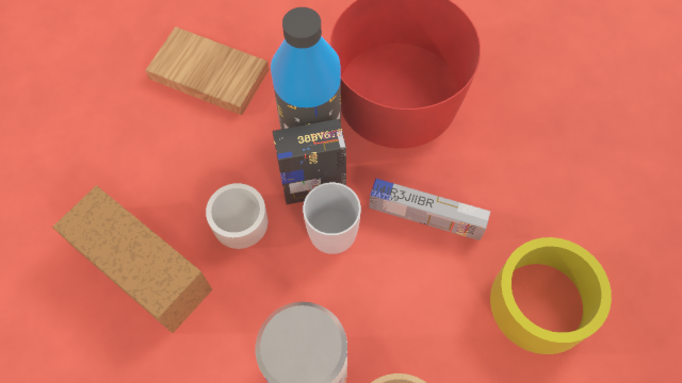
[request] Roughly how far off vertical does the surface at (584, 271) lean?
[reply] about 0°
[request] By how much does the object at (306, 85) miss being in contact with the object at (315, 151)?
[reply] about 0.005 m
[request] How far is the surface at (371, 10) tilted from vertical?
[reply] about 4°
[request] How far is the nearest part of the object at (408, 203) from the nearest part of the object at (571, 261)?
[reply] about 0.033 m
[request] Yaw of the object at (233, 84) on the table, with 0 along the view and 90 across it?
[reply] about 66°
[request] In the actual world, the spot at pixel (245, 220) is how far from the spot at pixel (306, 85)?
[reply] about 0.162 m
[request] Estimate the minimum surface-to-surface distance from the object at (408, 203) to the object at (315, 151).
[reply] about 0.026 m
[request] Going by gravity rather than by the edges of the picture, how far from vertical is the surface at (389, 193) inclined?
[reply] about 89°
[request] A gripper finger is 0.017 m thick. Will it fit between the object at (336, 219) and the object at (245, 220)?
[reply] yep
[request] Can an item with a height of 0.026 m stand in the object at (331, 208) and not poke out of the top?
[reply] yep
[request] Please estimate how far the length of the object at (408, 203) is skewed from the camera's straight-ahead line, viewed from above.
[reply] about 72°
